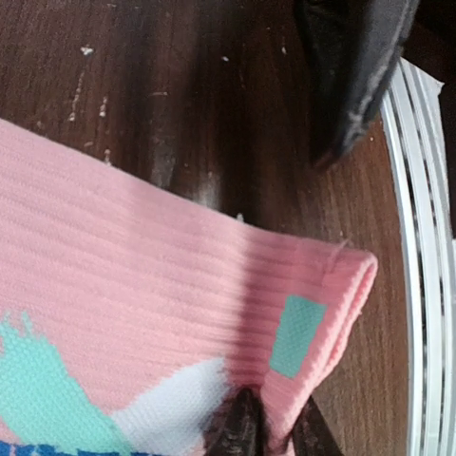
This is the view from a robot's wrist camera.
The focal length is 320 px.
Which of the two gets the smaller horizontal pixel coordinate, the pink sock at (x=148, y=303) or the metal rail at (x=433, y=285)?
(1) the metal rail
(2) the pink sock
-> 2
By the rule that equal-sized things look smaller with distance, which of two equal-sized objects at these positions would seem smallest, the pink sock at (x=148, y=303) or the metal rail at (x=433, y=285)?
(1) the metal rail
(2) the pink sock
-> 1
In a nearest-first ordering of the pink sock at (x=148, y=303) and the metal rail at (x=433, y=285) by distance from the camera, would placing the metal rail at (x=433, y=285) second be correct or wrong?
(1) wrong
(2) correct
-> 2
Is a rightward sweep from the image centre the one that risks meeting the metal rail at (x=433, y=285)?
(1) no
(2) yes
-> 2
